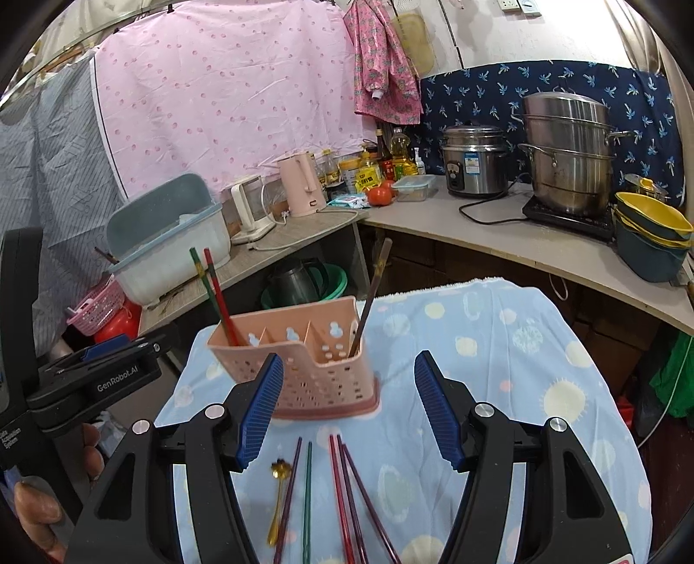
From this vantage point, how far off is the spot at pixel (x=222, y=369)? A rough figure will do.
around 46 cm
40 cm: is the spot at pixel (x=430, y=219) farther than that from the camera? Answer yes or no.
yes
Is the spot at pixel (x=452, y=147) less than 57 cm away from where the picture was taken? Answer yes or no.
no
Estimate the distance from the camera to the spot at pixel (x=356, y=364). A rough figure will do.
around 28 cm
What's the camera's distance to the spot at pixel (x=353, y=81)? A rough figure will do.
around 103 cm
